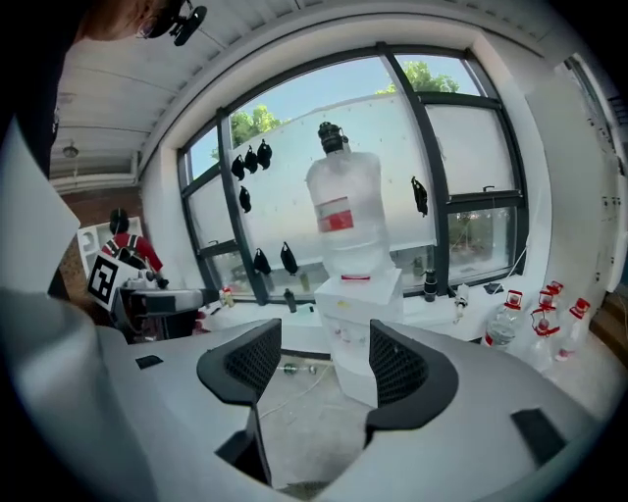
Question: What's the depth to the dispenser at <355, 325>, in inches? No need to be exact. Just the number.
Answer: 20

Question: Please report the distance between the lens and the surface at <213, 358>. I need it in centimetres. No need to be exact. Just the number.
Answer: 4

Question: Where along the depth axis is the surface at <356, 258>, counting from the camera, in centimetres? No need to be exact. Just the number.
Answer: 48

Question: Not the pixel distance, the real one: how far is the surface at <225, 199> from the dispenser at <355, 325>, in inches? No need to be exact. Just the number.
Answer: 62

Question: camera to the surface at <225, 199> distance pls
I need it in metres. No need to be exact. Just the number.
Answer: 1.31

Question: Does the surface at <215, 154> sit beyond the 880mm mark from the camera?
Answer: yes

